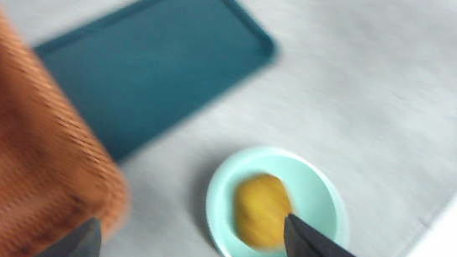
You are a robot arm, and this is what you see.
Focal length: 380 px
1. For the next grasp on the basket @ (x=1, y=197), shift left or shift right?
left
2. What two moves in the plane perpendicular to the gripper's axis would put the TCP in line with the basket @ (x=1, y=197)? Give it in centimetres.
17.0 left / 9.8 down
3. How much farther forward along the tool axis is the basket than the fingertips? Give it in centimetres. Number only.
19.2
